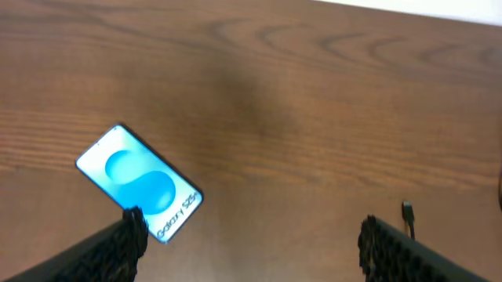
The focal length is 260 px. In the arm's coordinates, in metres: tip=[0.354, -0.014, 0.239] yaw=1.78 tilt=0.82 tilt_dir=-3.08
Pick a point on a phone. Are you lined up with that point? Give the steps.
Phone: pixel (138, 178)
Going straight down, the gripper lands at: (221, 232)
Error right in the image ≈ -0.109 m
Error up in the image ≈ 0.063 m
Image right, in the arm's axes = (cos(yaw), sin(yaw)) = (cos(1.78), sin(1.78)) = (-0.208, 0.978)
Image up, in the arm's axes = (-sin(yaw), cos(yaw)) = (-0.978, -0.208)
Move = error right × image right + error up × image up = -0.109 × (-0.208, 0.978) + 0.063 × (-0.978, -0.208) = (-0.039, -0.120) m
Target = tip + move = (0.354, -0.014) + (-0.039, -0.120) = (0.315, -0.134) m
Length of the move = √((-0.039)² + (-0.120)²) = 0.126 m
Lined up (within 0.02 m)? 0.126 ≥ 0.02, so no
